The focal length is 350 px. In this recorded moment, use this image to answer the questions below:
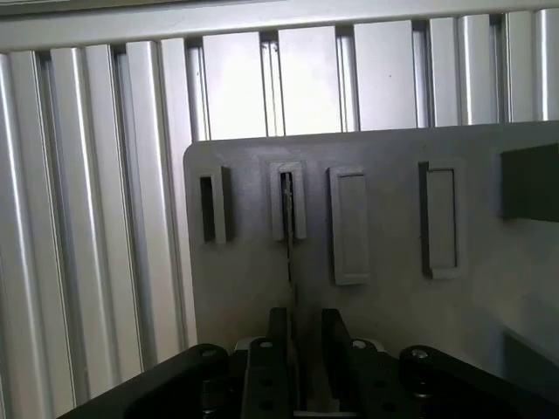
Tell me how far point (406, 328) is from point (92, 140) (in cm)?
19.4

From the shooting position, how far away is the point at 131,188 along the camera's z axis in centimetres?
18.5

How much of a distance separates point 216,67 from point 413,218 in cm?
12.9

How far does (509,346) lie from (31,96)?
28.2 cm

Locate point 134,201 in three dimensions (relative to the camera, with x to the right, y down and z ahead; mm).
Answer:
(-78, -7, 185)

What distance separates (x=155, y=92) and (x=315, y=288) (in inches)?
5.23

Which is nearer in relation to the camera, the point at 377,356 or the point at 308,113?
the point at 377,356

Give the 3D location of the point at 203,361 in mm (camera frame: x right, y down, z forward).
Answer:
(-21, 42, 96)

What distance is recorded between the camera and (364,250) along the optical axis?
0.17m

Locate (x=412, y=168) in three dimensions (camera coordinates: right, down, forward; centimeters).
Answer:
(6.8, -2.3, 17.5)

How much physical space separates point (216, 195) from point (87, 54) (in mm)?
107

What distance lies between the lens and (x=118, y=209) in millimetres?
183

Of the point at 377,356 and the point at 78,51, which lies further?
the point at 78,51

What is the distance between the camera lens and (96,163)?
0.18 meters

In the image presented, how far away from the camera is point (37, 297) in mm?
185

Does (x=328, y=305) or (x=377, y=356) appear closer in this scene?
(x=377, y=356)

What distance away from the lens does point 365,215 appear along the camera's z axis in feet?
0.55

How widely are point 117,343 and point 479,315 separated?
0.639 feet

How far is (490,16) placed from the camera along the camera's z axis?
17.9 centimetres

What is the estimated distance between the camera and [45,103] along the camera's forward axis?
0.18 meters

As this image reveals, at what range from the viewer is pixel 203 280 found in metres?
0.18
